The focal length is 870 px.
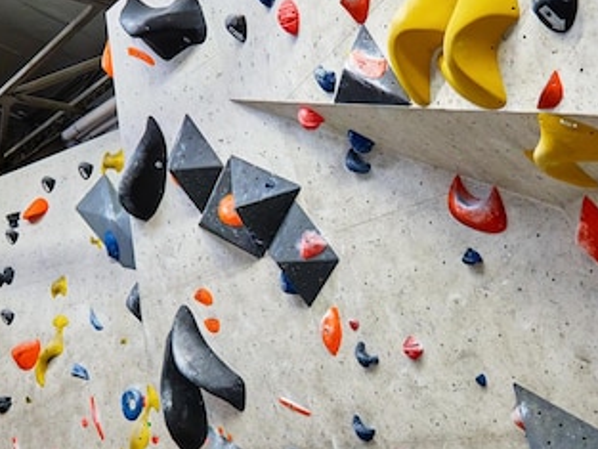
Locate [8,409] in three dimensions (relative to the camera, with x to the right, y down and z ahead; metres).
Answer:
(-1.83, 1.17, 5.52)

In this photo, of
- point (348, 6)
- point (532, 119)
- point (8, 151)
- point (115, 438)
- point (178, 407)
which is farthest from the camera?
point (8, 151)

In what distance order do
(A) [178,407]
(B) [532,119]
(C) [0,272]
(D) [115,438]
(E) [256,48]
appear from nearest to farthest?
(B) [532,119] < (E) [256,48] < (A) [178,407] < (D) [115,438] < (C) [0,272]

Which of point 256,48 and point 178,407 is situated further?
point 178,407

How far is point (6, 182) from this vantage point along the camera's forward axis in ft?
20.0

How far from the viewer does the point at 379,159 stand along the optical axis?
9.41 feet

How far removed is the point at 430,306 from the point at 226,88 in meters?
1.24

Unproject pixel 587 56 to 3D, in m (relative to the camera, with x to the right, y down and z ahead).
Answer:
(0.61, -0.35, 1.83)

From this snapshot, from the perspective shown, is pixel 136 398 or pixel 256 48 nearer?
pixel 256 48

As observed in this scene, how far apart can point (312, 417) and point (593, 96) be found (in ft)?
6.41

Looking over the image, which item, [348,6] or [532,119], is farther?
[348,6]

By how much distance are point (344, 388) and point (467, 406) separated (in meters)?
0.58

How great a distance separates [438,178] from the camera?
2.67 m

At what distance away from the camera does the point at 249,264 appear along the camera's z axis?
11.4 ft

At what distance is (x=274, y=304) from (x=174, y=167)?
769 millimetres

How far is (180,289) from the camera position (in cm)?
392

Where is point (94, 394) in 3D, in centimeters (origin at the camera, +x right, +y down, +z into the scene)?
(-115, 96, 493)

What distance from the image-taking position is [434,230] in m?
2.71

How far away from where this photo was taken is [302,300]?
10.7ft

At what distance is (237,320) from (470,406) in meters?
1.21

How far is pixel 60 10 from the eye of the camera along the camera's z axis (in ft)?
22.9

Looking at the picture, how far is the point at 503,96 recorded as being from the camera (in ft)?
6.72

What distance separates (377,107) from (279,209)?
0.81 meters
